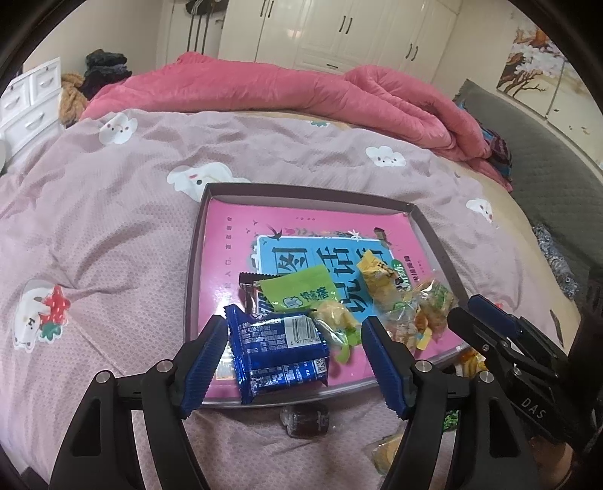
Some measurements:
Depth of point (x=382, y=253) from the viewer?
27.8 cm
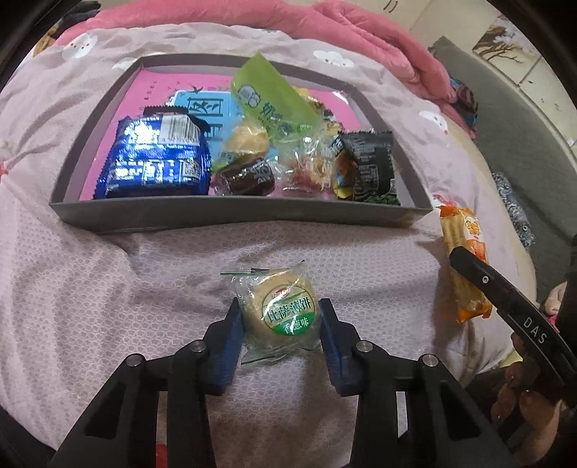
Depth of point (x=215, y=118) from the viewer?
17.2 cm
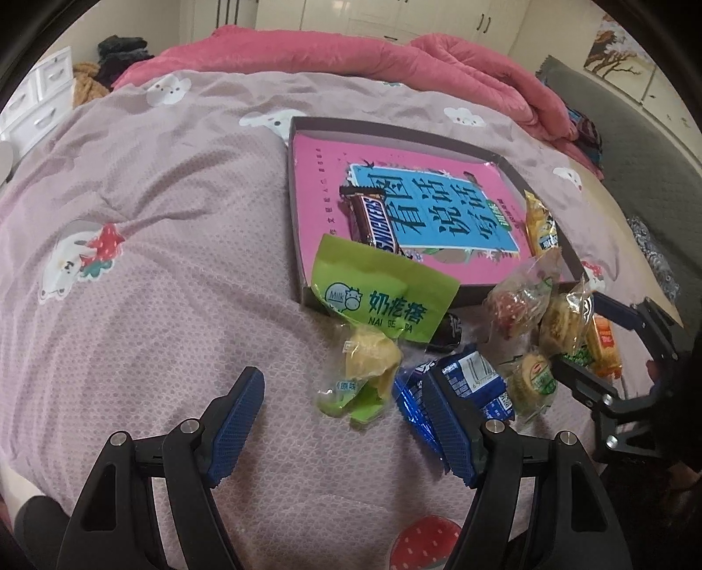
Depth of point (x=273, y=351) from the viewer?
13.9 cm
